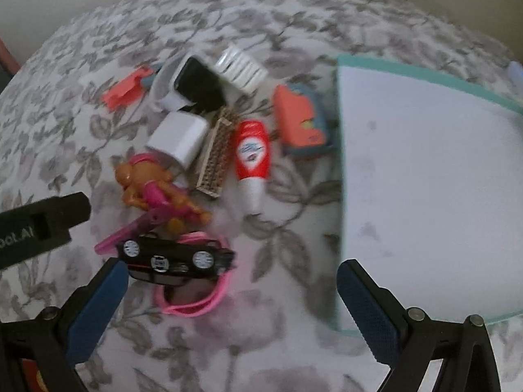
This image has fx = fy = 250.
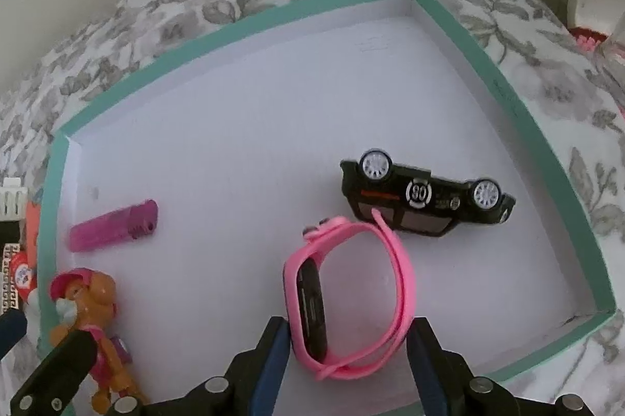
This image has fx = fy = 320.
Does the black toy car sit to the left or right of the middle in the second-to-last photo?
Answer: left
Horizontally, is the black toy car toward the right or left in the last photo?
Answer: right
